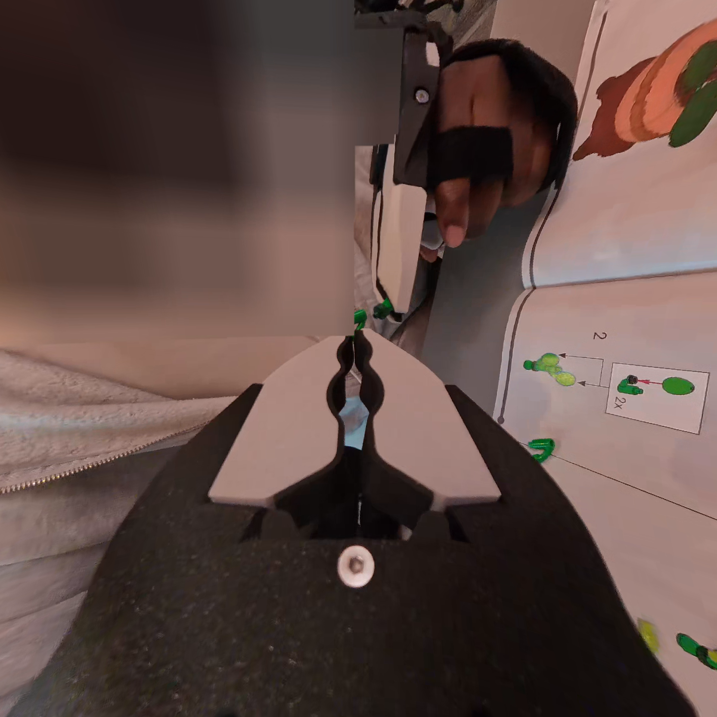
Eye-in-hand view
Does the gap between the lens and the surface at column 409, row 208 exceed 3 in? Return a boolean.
True

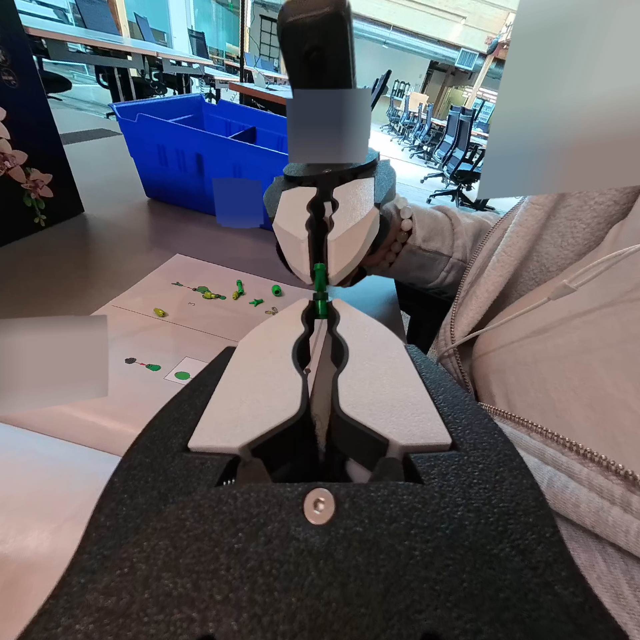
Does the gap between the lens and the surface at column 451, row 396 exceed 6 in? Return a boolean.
False

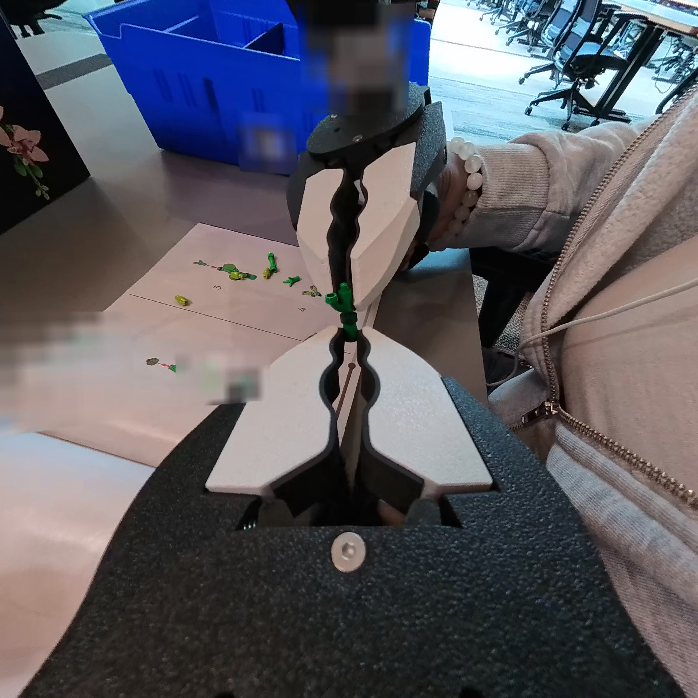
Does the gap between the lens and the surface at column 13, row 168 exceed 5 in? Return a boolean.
True

